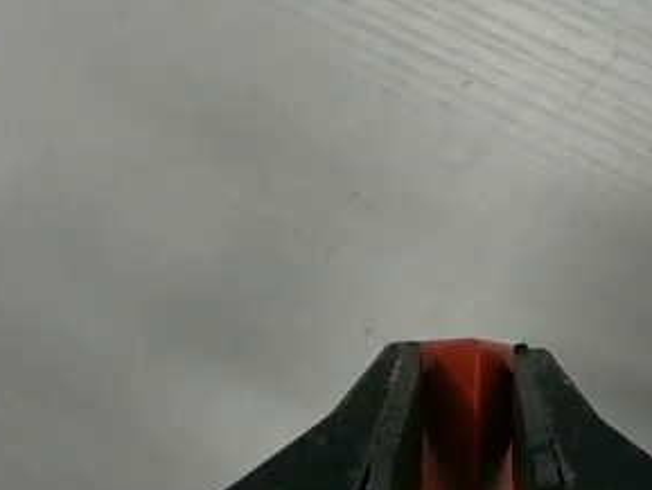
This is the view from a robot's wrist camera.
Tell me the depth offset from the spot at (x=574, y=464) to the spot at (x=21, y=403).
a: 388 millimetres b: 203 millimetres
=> b
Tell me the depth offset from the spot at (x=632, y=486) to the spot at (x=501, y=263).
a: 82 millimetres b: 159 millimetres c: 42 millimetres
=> b
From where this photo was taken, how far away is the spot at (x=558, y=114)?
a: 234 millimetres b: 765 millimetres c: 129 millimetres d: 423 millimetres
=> a
